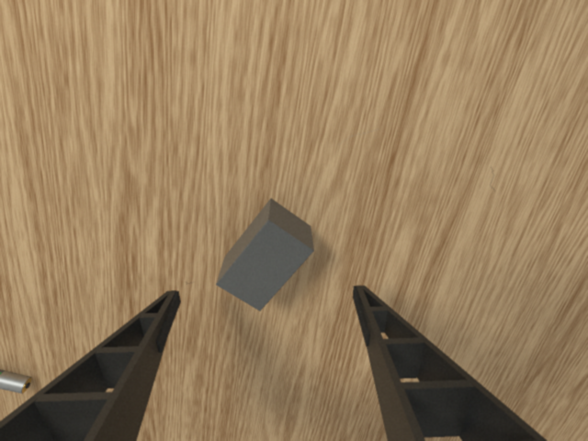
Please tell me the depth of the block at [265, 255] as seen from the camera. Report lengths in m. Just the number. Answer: 0.174
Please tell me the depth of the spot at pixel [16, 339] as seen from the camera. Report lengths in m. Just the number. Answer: 0.228
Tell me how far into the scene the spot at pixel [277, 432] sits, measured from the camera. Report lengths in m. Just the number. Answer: 0.267
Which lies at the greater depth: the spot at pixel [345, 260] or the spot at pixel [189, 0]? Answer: spot at pixel [345, 260]
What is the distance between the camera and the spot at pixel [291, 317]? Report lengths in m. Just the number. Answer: 0.225
